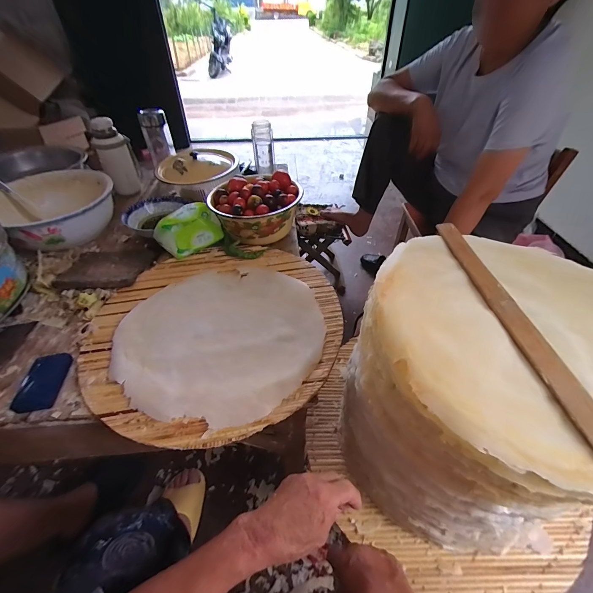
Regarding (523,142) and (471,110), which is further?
(471,110)

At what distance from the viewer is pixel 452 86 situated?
2.876 ft

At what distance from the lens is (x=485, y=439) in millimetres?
281

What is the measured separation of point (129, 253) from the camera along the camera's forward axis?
0.786 m

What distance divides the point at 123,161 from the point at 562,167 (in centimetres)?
138.3

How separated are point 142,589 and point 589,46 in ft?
6.412

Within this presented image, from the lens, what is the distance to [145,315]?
0.568 metres

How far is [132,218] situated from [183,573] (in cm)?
82.2

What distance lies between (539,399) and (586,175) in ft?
5.014

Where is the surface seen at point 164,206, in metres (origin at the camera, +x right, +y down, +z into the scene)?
(-0.394, -0.269, 0.910)

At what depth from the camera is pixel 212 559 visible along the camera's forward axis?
0.301m

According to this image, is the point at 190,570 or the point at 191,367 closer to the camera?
the point at 190,570

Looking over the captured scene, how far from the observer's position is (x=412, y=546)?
1.594 feet

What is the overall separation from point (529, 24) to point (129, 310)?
105.0cm

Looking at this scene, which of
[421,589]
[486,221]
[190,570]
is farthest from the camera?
[486,221]

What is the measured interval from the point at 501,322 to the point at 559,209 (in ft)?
4.895

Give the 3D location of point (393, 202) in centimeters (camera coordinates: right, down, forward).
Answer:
(62.7, -60.6, 196.5)

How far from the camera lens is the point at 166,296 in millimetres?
606

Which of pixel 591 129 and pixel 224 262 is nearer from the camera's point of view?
pixel 224 262

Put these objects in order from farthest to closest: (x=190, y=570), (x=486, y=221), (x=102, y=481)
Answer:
(x=486, y=221)
(x=102, y=481)
(x=190, y=570)

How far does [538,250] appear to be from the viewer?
495mm

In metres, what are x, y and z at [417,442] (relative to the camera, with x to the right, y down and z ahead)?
(0.142, 0.172, 0.360)

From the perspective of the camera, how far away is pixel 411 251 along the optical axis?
46.1cm
